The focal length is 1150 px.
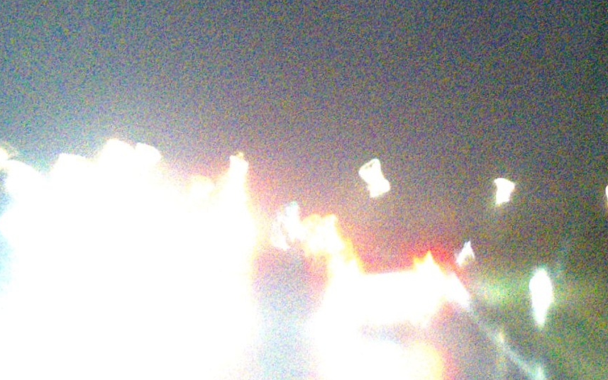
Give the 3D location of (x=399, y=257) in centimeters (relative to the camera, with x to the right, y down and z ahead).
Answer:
(151, 102, 1803)

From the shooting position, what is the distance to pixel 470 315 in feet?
58.3

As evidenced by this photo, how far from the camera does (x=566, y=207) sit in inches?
1837

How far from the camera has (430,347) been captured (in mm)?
17802

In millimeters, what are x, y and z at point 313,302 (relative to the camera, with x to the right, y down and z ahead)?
(150, 1680, 17979)

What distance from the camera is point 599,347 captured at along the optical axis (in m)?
17.1

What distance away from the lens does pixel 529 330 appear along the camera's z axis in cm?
2053

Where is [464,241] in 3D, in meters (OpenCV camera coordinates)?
(7.76, 2.37, 55.16)

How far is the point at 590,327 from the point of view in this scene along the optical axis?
73.6 ft

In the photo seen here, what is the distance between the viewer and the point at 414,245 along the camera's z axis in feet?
59.2

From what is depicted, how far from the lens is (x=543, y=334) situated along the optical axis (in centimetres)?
1915

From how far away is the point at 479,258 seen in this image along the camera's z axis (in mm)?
55296
